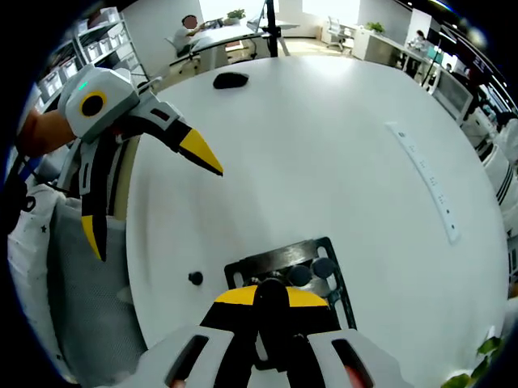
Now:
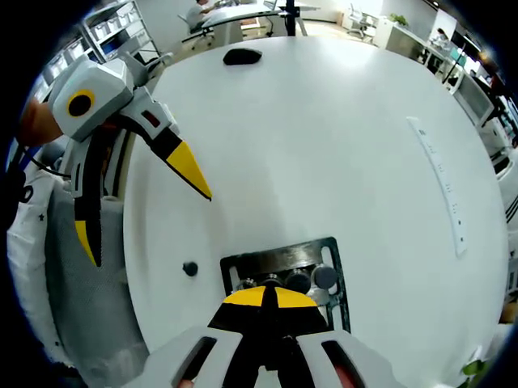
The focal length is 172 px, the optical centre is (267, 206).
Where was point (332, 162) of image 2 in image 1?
[319, 171]
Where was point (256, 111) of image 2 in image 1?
[247, 131]
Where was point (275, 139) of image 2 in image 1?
[266, 155]
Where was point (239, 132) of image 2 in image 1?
[233, 151]
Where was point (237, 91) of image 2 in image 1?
[228, 114]
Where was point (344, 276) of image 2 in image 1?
[341, 272]
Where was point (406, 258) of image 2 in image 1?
[399, 249]
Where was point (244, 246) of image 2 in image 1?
[246, 250]
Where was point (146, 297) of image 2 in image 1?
[152, 310]
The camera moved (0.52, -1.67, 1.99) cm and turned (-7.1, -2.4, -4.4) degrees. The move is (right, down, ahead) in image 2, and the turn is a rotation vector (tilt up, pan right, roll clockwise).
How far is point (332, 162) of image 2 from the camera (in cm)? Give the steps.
Same point in image 1: (319, 171)
Lens distortion: too large to triangulate
Estimated depth ≈ 21.5 cm
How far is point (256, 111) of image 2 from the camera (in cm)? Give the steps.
Same point in image 1: (247, 131)
Lens distortion: too large to triangulate
Estimated depth ≈ 24.9 cm
